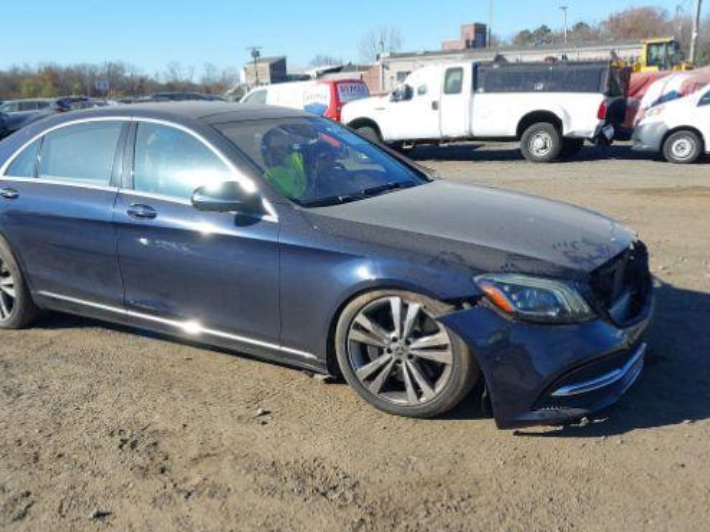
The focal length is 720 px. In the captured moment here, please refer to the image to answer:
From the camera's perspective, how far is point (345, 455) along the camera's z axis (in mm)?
3326

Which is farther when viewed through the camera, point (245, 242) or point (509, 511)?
point (245, 242)

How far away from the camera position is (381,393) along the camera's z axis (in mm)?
3653

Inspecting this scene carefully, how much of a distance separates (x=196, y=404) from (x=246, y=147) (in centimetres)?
148

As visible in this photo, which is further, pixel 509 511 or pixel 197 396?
pixel 197 396

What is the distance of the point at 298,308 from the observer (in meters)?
3.75

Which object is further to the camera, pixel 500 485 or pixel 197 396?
pixel 197 396

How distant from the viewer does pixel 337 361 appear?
12.5ft

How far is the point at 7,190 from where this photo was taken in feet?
15.9

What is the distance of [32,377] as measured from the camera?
13.9ft

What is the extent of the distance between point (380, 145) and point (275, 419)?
2.29 m

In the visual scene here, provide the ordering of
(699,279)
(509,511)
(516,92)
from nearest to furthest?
1. (509,511)
2. (699,279)
3. (516,92)

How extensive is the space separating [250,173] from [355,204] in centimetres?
61

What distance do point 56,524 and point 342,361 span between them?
1.53m

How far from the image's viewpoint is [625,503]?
2.92 meters

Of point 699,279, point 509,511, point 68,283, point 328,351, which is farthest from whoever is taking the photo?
point 699,279

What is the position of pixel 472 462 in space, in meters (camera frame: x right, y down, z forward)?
(0.52, 0.88, 3.24)

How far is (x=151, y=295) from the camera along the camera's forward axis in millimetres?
4258

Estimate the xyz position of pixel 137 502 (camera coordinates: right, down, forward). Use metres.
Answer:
(-0.92, 1.00, 2.98)

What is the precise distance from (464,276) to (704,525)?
54.3 inches

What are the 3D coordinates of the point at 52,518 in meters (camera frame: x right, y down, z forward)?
(-1.24, 1.03, 2.87)

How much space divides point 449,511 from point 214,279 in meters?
1.82

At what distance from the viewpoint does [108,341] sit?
15.8 ft
